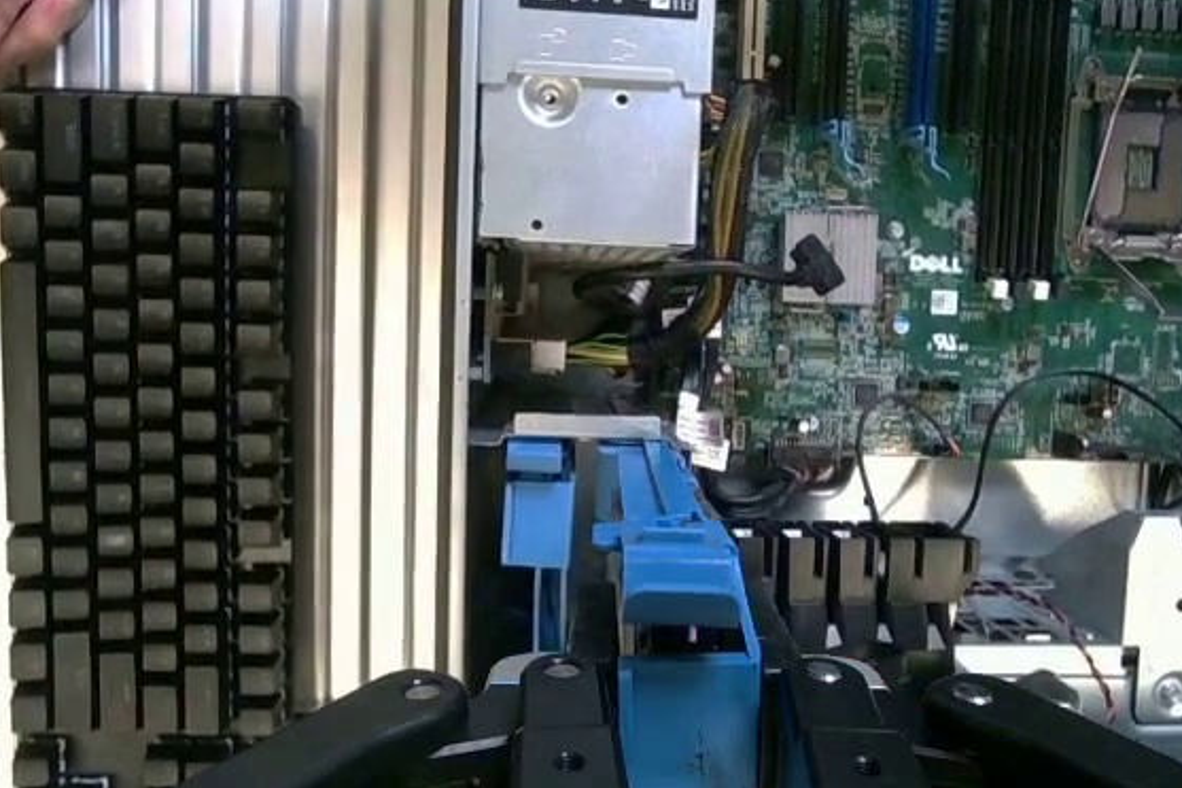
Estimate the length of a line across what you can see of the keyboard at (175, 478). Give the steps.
Actual span ≈ 12.0 cm
Endpoints: (7, 478), (291, 478)
Span in the image = 291 − 7 = 284 px
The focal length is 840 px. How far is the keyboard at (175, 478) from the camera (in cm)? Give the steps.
Distance = focal length × actual span / span in the image = 840 × 12.0 / 284 = 35.5 cm
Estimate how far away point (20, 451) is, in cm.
36.2
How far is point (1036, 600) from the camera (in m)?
0.378
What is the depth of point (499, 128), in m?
0.235
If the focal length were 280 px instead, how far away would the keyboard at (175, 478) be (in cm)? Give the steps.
Distance = focal length × actual span / span in the image = 280 × 12.0 / 284 = 11.8 cm
